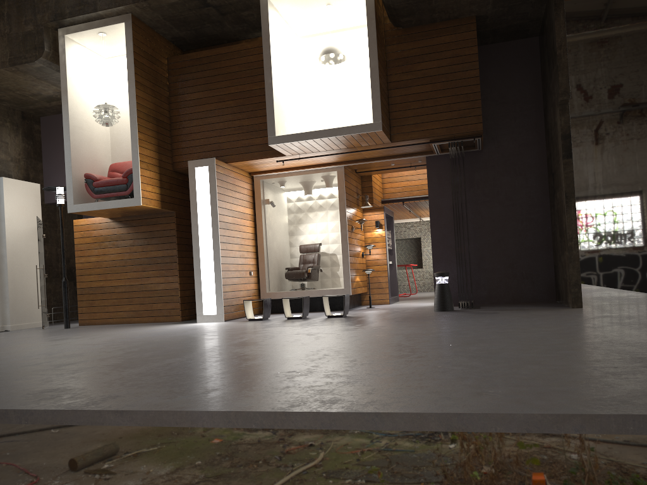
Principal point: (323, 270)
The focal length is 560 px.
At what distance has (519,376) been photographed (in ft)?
11.6

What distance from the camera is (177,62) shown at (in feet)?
37.0

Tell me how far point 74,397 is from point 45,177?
38.4 feet

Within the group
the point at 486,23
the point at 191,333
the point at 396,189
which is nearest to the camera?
the point at 191,333

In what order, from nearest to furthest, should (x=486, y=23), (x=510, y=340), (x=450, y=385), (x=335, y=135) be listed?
(x=450, y=385) → (x=510, y=340) → (x=335, y=135) → (x=486, y=23)

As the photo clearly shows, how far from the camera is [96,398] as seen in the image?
363 centimetres

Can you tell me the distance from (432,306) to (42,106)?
32.7 ft

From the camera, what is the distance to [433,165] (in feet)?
36.9

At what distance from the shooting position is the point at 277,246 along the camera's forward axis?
1287cm

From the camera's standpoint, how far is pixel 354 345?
560 centimetres

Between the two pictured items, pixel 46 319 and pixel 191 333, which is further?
pixel 46 319

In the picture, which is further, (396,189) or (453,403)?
(396,189)

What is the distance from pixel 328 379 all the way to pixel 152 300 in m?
8.40

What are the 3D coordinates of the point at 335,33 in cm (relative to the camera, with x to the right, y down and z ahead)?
(25, -473, 1115)

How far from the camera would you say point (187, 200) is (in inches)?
465

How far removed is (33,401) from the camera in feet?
11.9

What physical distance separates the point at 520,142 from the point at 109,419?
31.7ft

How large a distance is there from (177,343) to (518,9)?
7.88 m

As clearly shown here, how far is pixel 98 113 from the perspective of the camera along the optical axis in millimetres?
10590

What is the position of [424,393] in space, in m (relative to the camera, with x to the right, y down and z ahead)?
(0.57, 0.70, 3.17)

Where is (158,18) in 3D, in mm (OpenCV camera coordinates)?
(-3086, -4724, 10493)

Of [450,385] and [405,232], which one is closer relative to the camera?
[450,385]

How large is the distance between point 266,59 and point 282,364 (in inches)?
267
